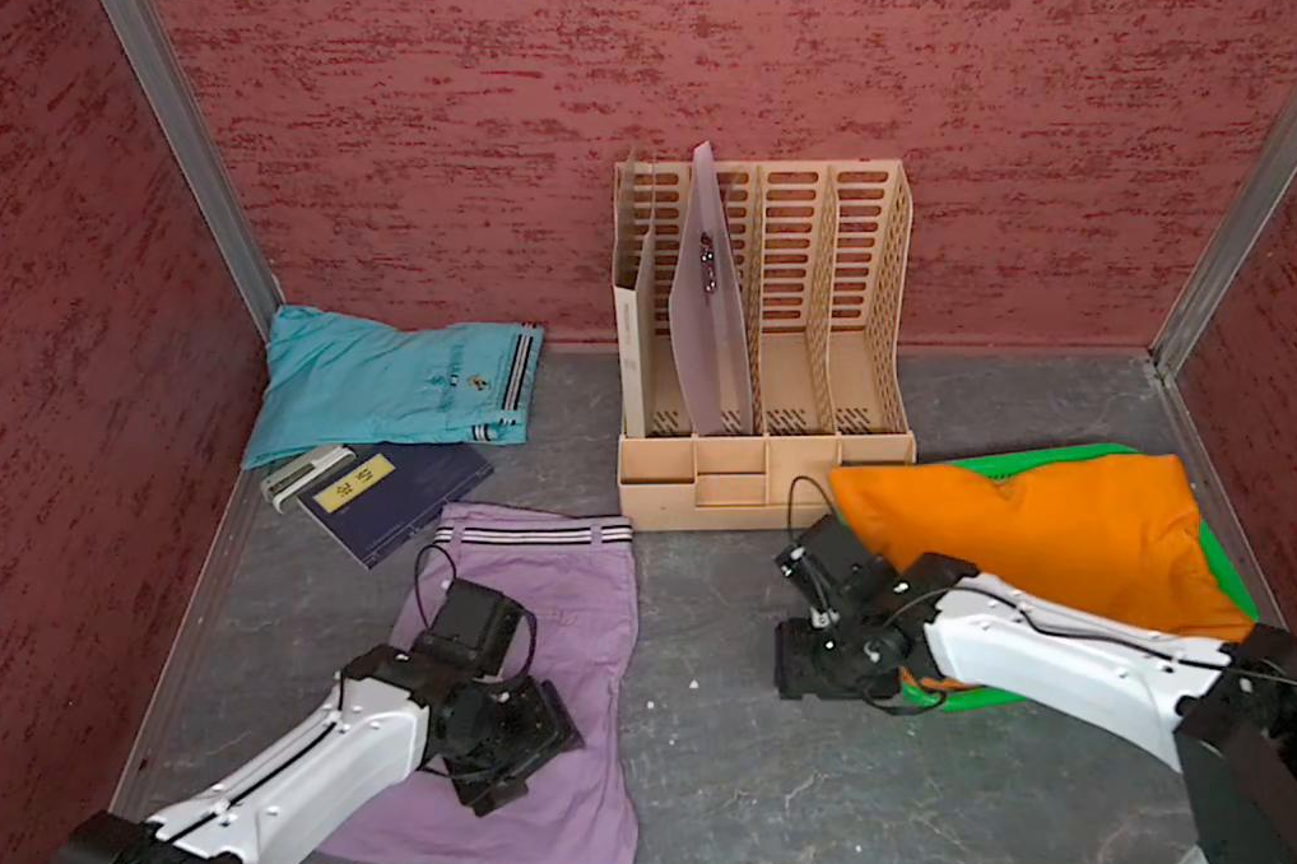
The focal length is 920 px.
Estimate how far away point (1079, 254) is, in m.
1.154
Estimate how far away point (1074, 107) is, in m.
0.993
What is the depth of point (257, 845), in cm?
46.1
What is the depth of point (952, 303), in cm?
121.6
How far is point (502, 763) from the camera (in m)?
0.761
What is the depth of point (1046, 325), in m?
1.241
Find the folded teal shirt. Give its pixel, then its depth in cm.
(331, 381), 115.5 cm
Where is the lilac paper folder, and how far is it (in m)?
(712, 381), 1.191 m
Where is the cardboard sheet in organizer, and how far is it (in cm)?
(635, 311), 87.3 cm
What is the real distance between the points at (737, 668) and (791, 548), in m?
0.285
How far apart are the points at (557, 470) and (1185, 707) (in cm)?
76.3
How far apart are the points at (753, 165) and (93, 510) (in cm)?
75.8
